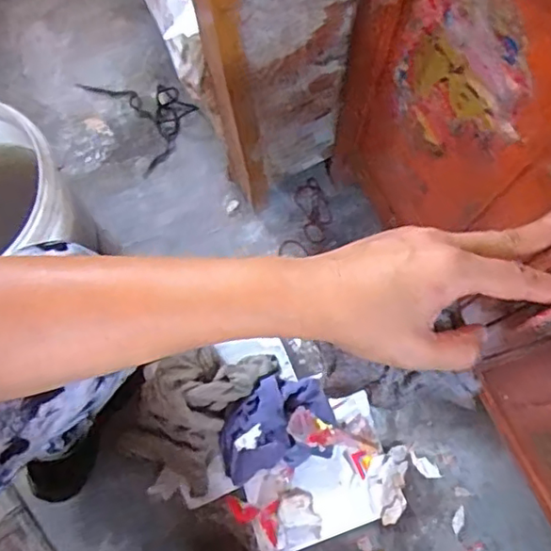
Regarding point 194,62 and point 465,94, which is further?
point 194,62

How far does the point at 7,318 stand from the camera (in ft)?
1.126

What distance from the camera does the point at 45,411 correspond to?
1.381ft

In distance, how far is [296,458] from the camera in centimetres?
82.3

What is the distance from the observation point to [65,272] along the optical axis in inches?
14.06

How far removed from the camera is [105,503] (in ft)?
2.728

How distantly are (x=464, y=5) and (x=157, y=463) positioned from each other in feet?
2.251

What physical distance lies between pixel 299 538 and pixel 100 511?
0.276 meters

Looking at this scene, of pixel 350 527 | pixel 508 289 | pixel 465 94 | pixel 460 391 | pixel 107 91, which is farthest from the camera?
pixel 107 91

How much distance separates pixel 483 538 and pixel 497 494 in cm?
6.6

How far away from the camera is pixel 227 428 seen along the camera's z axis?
0.823 m

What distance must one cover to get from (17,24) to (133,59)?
0.236m

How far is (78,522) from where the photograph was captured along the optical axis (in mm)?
828

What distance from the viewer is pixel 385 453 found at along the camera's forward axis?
2.750ft

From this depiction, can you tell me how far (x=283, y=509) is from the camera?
2.719 ft

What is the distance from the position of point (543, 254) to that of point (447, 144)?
0.432 ft

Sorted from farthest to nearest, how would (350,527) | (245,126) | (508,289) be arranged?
(350,527) → (245,126) → (508,289)

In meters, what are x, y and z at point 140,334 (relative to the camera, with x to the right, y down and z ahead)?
(-0.078, 0.034, 0.348)

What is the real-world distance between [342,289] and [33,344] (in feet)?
0.587

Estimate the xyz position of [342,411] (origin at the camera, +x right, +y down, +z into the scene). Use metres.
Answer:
(0.095, 0.193, 0.855)

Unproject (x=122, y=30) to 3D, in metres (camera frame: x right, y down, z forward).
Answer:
(-0.262, -0.420, 1.030)

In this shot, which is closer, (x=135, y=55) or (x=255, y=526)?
(x=255, y=526)

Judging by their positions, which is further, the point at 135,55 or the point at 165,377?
the point at 135,55
